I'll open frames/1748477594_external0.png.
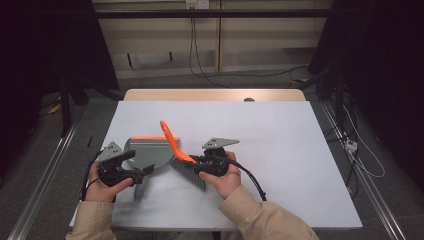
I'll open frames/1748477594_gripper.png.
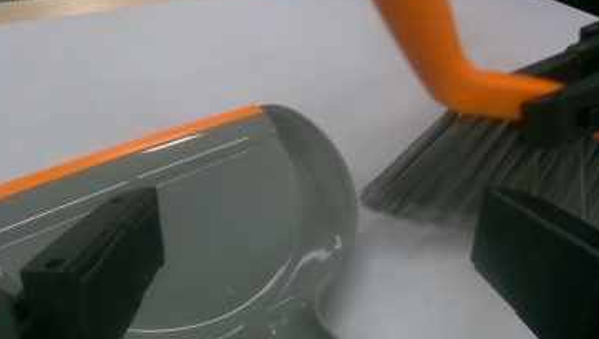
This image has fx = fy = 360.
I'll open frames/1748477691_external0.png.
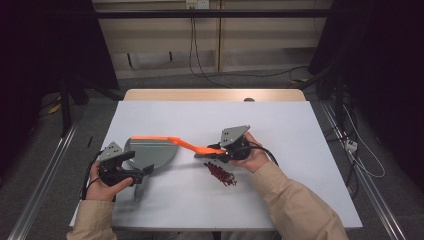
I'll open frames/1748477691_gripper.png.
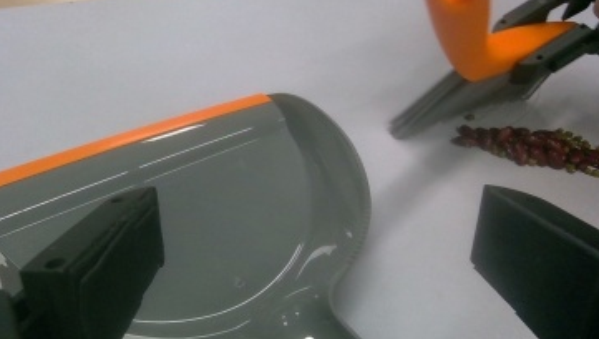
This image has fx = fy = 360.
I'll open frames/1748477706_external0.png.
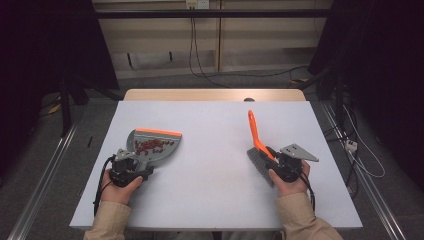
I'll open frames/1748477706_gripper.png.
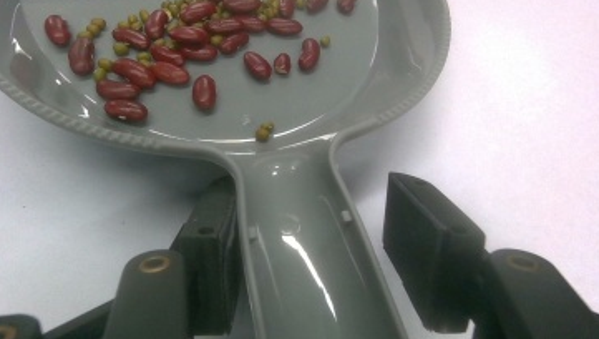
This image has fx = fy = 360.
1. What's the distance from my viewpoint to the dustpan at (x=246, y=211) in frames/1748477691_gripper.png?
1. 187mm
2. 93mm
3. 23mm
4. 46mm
1
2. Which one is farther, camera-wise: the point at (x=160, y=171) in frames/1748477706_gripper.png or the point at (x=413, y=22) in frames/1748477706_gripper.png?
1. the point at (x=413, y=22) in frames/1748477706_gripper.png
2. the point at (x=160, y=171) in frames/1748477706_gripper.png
1
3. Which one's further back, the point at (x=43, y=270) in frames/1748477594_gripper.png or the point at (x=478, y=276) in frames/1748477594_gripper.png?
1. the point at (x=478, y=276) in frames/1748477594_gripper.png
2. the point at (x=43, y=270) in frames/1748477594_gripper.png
1
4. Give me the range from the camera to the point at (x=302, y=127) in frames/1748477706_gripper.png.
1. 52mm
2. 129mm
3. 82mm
2
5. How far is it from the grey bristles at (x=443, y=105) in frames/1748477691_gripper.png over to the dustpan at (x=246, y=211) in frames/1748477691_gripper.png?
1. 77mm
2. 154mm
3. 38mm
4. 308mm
2
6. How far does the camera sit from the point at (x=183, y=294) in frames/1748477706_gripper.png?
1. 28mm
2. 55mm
2
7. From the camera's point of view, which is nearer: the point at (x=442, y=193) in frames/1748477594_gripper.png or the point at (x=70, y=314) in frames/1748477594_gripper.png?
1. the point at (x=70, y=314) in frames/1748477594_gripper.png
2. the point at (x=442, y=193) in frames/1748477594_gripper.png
1
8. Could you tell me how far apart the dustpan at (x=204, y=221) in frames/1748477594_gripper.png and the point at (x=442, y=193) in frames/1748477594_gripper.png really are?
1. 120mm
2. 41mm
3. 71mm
1
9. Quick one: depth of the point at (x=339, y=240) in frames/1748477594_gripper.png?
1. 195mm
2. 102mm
1
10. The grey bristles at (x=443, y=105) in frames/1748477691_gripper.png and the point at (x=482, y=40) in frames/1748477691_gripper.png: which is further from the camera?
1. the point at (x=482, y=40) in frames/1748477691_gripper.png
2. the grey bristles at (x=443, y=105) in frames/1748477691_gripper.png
2
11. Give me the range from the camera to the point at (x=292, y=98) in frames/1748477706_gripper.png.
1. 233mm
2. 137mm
2
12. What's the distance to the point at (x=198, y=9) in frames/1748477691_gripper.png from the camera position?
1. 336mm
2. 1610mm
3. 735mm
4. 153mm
1
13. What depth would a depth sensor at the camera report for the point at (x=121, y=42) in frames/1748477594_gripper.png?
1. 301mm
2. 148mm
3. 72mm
1
